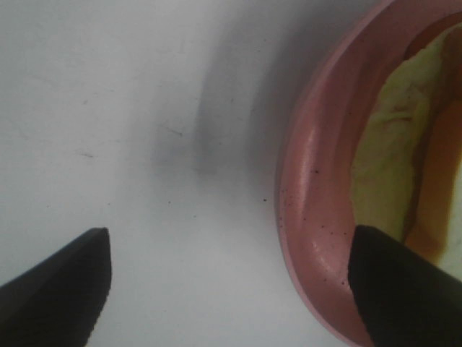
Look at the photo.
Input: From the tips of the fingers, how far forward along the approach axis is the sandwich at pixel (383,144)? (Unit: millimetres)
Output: About 60 millimetres.
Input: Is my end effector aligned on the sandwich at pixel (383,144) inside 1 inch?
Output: No.
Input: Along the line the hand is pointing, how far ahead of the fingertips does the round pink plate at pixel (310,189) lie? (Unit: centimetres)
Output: 7 centimetres ahead.
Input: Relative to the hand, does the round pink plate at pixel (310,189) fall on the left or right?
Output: Right, I think.
